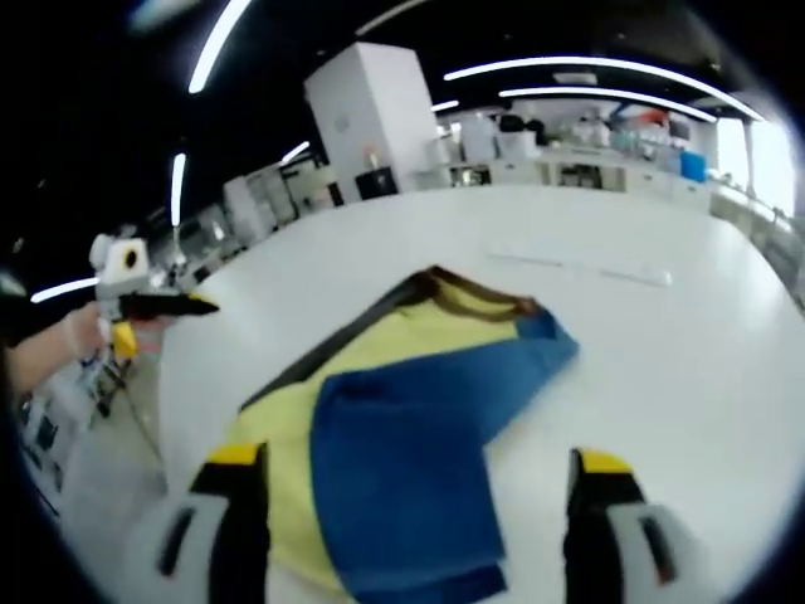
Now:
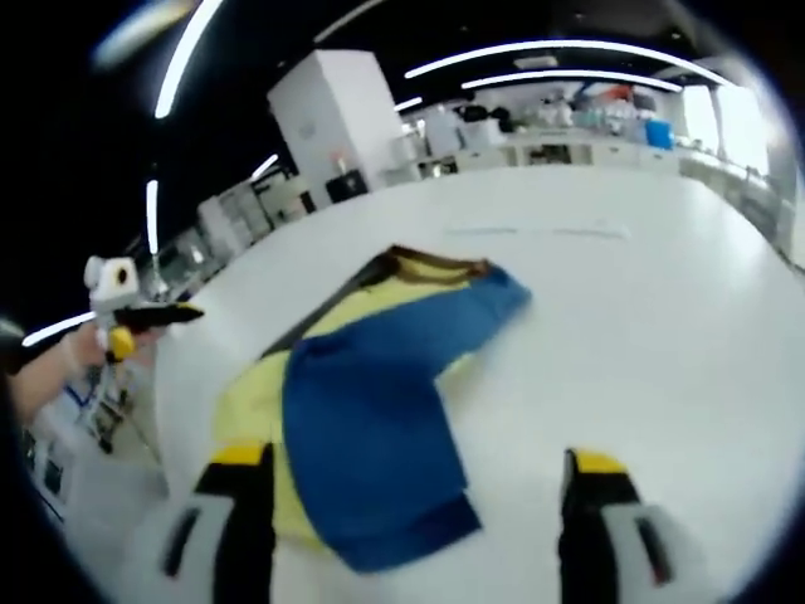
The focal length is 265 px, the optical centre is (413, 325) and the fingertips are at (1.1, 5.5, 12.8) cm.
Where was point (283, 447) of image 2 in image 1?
[310, 492]
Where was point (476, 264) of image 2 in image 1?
[522, 302]
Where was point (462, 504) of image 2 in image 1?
[494, 572]
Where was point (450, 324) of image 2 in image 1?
[498, 373]
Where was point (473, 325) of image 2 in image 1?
[520, 376]
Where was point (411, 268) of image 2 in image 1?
[453, 296]
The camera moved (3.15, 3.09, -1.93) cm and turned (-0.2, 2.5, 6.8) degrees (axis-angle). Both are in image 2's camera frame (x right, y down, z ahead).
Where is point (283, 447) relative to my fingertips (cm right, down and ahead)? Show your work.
In image 1: (310, 492)
Lens distortion: too large to triangulate
Depth by eye ≈ 13.7 cm
Right of the camera ≈ -8.0 cm
Down from the camera ≈ 7.5 cm
Offset = (right, down, depth) - fingertips = (-8.0, 7.5, 13.7) - (1.1, 5.5, 12.8) = (-9.1, 2.0, 0.9) cm
If I closed now, would that point be between the fingertips? no
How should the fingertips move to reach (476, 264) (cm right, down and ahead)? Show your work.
In image 1: (522, 302)
Lens distortion: too large to triangulate
Depth by eye ≈ 30.3 cm
Right of the camera ≈ 7.5 cm
Down from the camera ≈ -7.2 cm
Offset = (right, down, depth) - fingertips = (7.5, -7.2, 30.3) - (1.1, 5.5, 12.8) = (6.4, -12.7, 17.5) cm
If I closed now, would that point be between the fingertips? no
